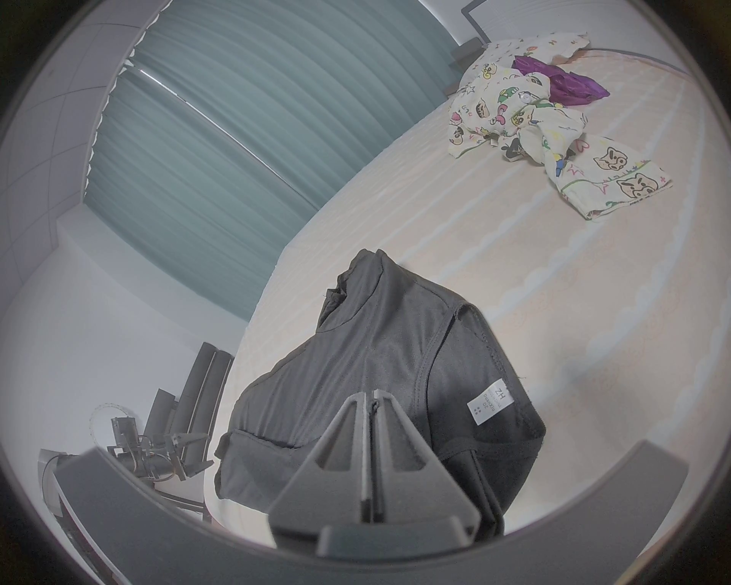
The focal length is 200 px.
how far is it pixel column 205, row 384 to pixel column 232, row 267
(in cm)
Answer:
117.8cm.
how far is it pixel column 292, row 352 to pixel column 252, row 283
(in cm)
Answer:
189.8cm.
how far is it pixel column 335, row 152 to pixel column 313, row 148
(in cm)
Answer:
16.6cm.
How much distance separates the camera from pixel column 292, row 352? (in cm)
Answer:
34.4cm.
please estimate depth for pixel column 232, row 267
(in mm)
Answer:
1742mm.
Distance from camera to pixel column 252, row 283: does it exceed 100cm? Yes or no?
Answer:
Yes.
